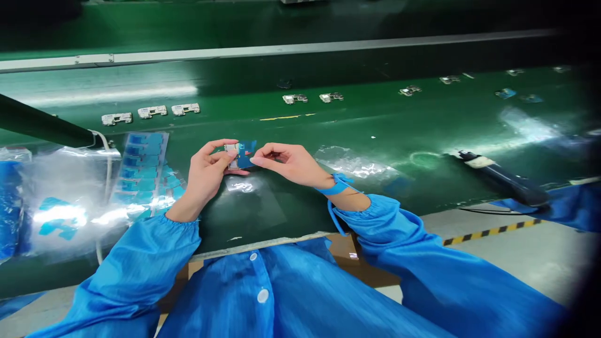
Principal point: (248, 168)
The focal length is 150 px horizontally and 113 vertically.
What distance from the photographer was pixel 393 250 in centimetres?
25.2

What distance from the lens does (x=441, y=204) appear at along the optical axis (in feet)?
1.208

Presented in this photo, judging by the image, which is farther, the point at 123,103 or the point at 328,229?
the point at 123,103

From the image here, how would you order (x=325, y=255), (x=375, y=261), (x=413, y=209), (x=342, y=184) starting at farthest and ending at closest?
(x=325, y=255) > (x=413, y=209) > (x=375, y=261) > (x=342, y=184)

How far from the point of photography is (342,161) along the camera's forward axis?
0.365m

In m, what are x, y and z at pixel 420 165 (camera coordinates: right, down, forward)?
(0.449, -0.012, 0.382)

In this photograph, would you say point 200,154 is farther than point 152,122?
No

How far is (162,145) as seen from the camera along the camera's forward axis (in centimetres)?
34.6

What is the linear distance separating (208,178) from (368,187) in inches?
14.79

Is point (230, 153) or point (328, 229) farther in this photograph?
point (328, 229)

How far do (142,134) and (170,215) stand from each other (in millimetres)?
269

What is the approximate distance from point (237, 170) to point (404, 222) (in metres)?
0.322

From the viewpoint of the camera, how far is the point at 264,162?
24.7cm

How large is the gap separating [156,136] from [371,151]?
547 millimetres

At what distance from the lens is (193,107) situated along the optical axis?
38.5 centimetres

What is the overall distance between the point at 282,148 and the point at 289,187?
146mm

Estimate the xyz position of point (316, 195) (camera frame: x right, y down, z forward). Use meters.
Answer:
(0.155, 0.083, 0.338)

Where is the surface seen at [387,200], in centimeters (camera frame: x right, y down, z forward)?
(26.2, 7.9, 27.8)

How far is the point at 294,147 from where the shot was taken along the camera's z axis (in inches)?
9.41

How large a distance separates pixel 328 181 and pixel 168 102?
45.5cm

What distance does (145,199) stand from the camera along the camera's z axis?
312 mm

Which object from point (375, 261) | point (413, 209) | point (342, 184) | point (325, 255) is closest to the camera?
point (342, 184)

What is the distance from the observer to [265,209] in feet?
1.049
